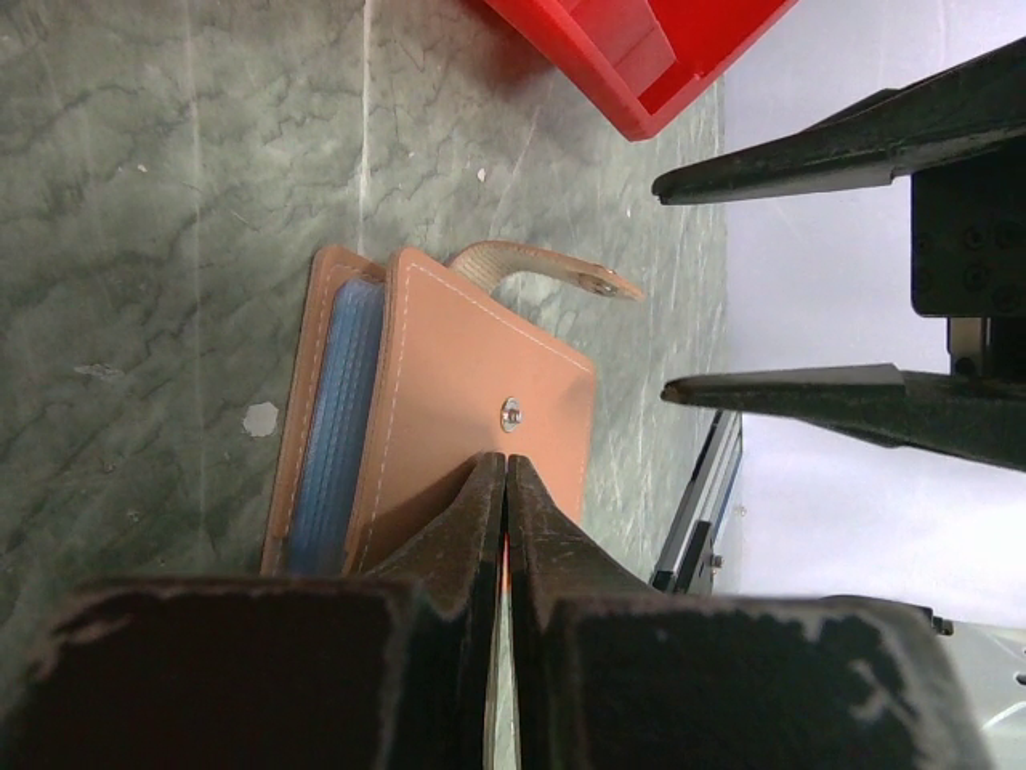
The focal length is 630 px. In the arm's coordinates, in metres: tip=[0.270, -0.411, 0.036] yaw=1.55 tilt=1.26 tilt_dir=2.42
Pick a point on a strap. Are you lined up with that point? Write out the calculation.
Strap: pixel (486, 263)
Spot straight below the gripper: (424, 459)
Gap right in the image ≈ 0.014 m
Gap up in the image ≈ 0.051 m
Image right, in the arm's axes = (cos(yaw), sin(yaw)) = (cos(1.55), sin(1.55)) = (0.021, 1.000)
Image up, in the arm's axes = (-sin(yaw), cos(yaw)) = (-1.000, 0.021)
Move = gap right × image right + gap up × image up = 0.014 × (0.021, 1.000) + 0.051 × (-1.000, 0.021) = (-0.051, 0.015) m
Target = tip + move = (0.270, -0.411) + (-0.051, 0.015) = (0.219, -0.396) m
Distance to move = √((-0.051)² + 0.015²) = 0.053 m
Lined up (within 0.02 m)? 0.053 ≥ 0.02, so no
